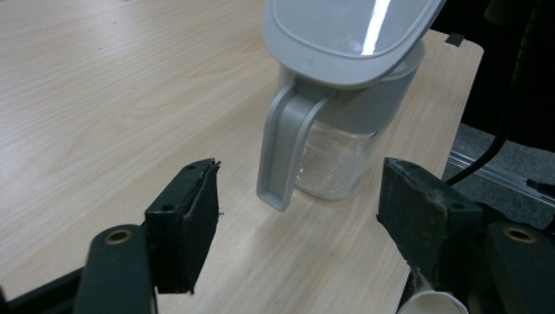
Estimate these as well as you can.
### Find the depth of the spot at (368,220). (Unit: cm)
20.5

### Need depth of the spot at (347,107) from the camera. (Unit: cm)
14.8

### i need the depth for the spot at (47,168)
(Unit: cm)
20.9

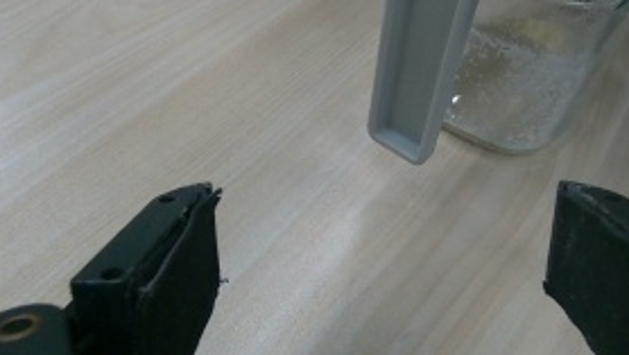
### Find the depth of the spot at (299,145). (Unit: cm)
18.9

### Need depth of the spot at (62,163) from the camera. (Unit: cm)
18.5

### i need the depth for the spot at (605,89)
(Unit: cm)
20.6

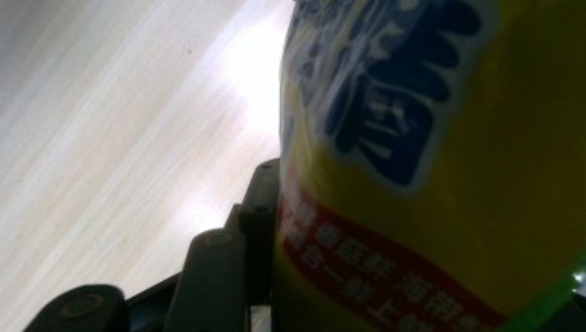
### Find the depth of the spot at (213,245). (Unit: cm)
7.9

### Need depth of the spot at (434,54) from the camera. (Unit: cm)
4.6

### i need the depth for the spot at (82,40)
(Unit: cm)
17.3

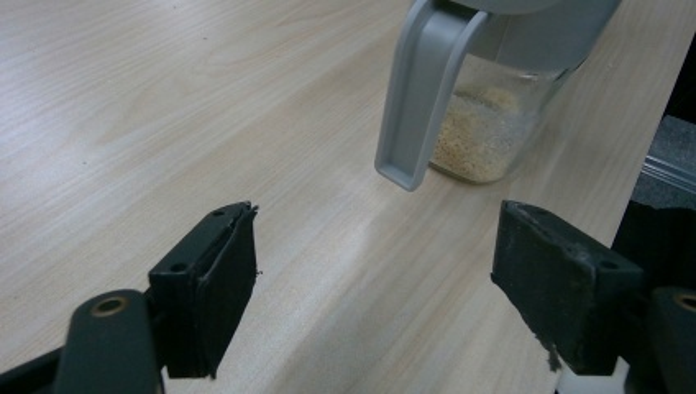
### Find the depth of the spot at (5,217). (Unit: cm)
16.5

### Need depth of the spot at (532,227) from the camera. (Unit: cm)
8.4

### i need the depth for the spot at (148,261)
(Unit: cm)
15.6

